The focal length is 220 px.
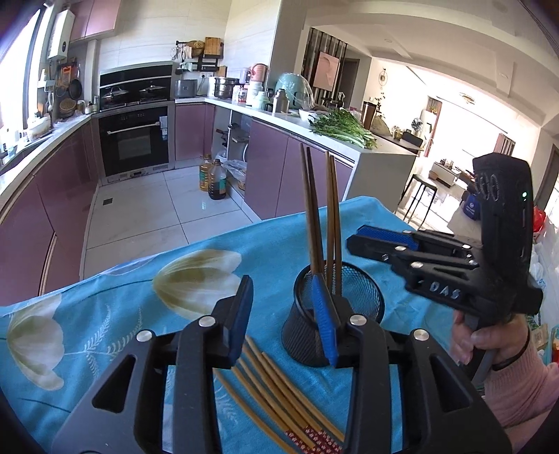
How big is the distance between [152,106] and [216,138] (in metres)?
0.775

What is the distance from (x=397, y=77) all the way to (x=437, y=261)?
553.7cm

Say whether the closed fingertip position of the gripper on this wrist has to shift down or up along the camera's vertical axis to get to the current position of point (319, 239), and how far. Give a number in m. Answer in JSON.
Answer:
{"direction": "up", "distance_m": 0.022}

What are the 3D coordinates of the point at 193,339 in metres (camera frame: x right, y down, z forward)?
(-0.032, 0.042, 0.066)

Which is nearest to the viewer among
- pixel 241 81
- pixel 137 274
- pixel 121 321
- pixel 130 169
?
pixel 121 321

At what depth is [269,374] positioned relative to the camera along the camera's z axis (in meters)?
0.190

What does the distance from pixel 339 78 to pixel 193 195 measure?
3.537m

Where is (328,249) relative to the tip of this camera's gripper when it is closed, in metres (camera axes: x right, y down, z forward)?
(0.046, -0.011, 0.074)

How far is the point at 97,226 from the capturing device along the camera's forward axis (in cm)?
123.0

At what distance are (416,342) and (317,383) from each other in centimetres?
18.2

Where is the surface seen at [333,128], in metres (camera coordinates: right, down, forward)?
(0.216, -0.406, 0.823)

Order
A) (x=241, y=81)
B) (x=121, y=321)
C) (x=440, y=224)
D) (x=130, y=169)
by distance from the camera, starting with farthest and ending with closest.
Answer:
(x=440, y=224)
(x=130, y=169)
(x=241, y=81)
(x=121, y=321)

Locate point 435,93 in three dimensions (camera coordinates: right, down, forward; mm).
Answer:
(4073, -3496, 3748)

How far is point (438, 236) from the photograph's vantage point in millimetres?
161

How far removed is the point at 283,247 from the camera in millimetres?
348

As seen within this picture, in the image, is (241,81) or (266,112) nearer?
(266,112)

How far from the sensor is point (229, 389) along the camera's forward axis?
16.8cm

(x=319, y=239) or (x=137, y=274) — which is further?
(x=137, y=274)

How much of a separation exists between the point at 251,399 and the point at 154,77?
2.666 metres

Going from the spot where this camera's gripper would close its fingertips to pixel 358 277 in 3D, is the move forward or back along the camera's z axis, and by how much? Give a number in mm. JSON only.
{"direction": "forward", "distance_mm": 79}

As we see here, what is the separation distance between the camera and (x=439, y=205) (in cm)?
299.9

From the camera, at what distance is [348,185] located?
771mm

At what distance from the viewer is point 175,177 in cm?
199.5

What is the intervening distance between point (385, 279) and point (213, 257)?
28.3 centimetres

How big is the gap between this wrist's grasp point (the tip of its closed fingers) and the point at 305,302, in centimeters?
6.2

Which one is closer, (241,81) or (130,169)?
(241,81)

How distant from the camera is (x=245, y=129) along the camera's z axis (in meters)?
1.477
